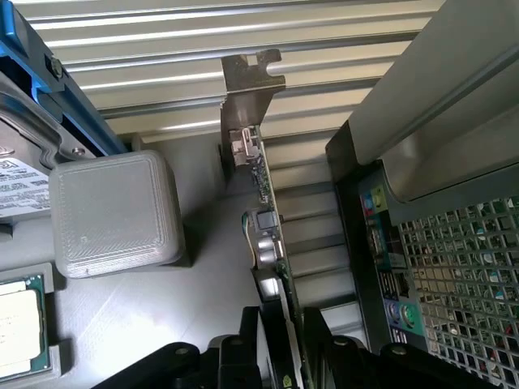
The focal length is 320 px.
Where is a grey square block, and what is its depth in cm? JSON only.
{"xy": [113, 215], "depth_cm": 7.4}
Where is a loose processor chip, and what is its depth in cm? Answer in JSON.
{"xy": [16, 324], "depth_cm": 17.8}
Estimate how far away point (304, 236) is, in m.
0.225
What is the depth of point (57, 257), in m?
0.073
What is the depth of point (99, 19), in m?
0.247
